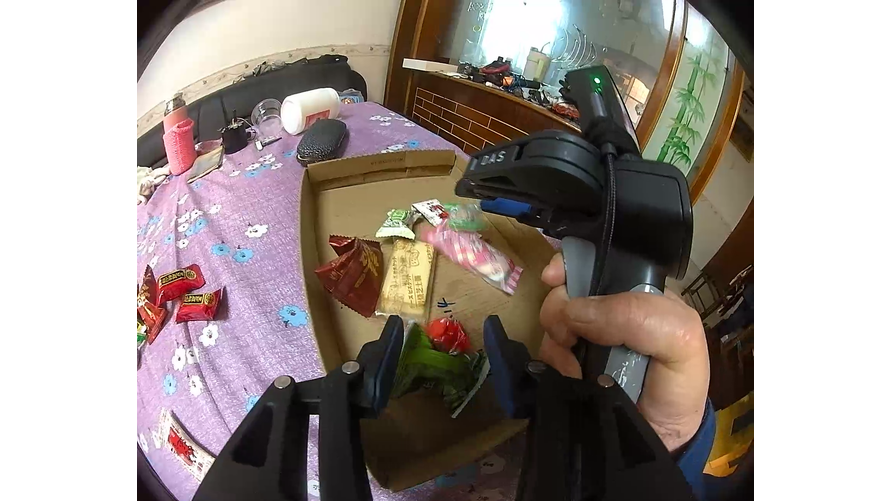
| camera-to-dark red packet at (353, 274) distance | 15.8 cm |
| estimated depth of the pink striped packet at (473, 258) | 21.0 cm |
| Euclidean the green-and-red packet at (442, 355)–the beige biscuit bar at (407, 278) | 7.8 cm |
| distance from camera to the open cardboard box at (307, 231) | 18.1 cm |
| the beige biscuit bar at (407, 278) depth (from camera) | 18.7 cm |
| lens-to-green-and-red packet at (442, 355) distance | 12.6 cm |
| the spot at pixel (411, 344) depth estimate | 12.9 cm |
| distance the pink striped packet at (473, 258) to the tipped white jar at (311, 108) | 41.5 cm |
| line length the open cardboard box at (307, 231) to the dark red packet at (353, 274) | 6.8 cm |
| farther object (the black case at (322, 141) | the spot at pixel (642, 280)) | the black case at (322, 141) |
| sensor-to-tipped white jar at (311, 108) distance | 33.0 cm |
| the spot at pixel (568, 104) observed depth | 63.5 cm |
